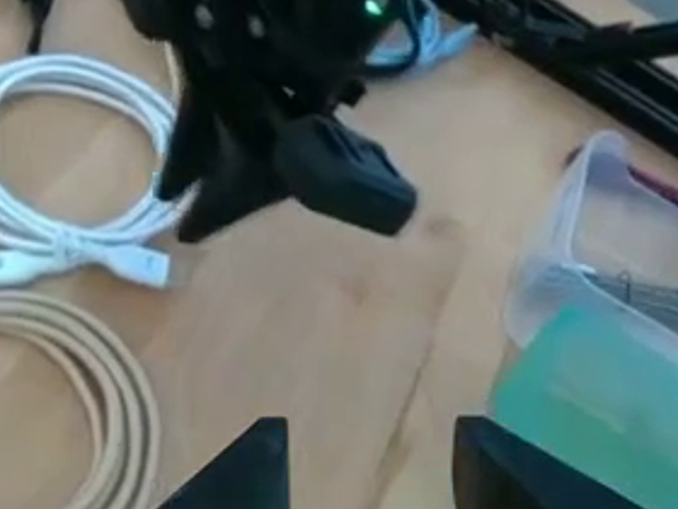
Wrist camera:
**Could you figure out which of the spot at (303,190) and the spot at (572,476) is farther away?
(A) the spot at (303,190)
(B) the spot at (572,476)**
A

**Could you figure out which of the spot at (223,168) and the spot at (473,296) is farther away?
(A) the spot at (473,296)
(B) the spot at (223,168)**
A

**Could you figure out which of the spot at (473,393) and the spot at (332,39) is farther away?
(A) the spot at (332,39)
(B) the spot at (473,393)**
B

